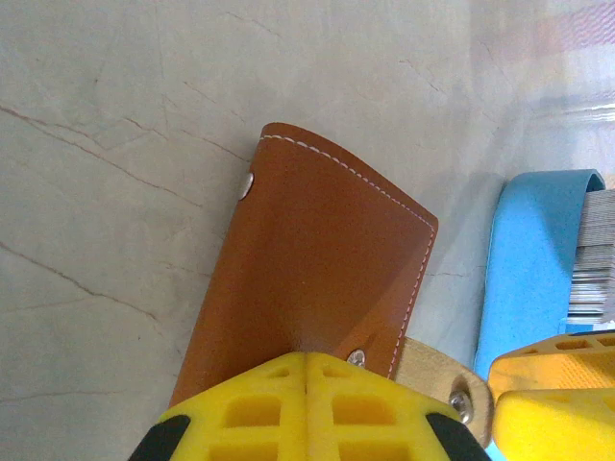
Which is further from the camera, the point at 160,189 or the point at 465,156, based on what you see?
the point at 465,156

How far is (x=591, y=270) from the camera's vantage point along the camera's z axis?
0.186 meters

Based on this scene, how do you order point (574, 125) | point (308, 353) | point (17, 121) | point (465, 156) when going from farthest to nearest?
1. point (574, 125)
2. point (465, 156)
3. point (308, 353)
4. point (17, 121)

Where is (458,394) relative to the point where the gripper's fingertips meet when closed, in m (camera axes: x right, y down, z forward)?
(0.048, 0.016, 0.024)

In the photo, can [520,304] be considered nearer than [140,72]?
No

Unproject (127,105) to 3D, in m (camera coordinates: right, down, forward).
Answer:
(-0.035, -0.025, 0.075)

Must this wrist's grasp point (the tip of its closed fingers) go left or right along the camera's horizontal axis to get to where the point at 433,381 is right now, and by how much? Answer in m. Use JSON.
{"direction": "right", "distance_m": 0.043}

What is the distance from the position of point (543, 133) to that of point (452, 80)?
164mm

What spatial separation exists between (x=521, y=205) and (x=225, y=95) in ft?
0.605

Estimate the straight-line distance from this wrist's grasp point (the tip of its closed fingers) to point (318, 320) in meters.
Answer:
0.014

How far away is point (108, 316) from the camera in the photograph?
0.249ft

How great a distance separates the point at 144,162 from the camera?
7.8cm

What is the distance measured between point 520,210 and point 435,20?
0.113m

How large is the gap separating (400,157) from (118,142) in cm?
10.5

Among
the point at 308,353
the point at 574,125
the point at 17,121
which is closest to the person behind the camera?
the point at 17,121

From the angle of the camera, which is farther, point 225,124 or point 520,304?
point 520,304

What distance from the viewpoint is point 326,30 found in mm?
112

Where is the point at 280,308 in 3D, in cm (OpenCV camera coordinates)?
(-0.5, 1.8, 8.8)

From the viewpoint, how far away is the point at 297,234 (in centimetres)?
8.8

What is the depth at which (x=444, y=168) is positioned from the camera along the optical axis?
0.573 ft

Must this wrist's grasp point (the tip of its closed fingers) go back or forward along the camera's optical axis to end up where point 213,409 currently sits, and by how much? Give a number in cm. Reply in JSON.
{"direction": "back", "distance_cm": 2.7}

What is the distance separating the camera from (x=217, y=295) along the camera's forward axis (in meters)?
0.081

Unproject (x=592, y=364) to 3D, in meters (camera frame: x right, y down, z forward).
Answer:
(0.092, 0.042, 0.118)

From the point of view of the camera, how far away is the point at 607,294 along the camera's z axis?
0.183m

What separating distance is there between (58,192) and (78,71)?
0.023 meters

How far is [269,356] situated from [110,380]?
3.4cm

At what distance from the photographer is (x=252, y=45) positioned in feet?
0.310
